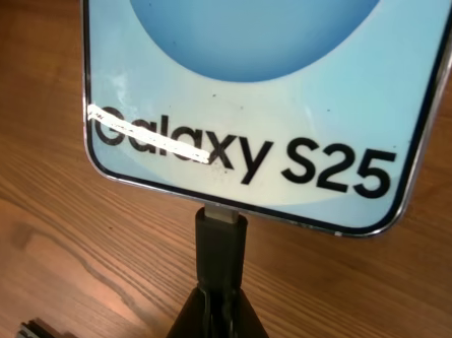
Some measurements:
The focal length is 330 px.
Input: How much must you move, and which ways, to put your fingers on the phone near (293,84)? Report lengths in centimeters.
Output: To get to the phone near (293,84): 1.4 centimeters right, 6.2 centimeters up and 1.0 centimeters back.
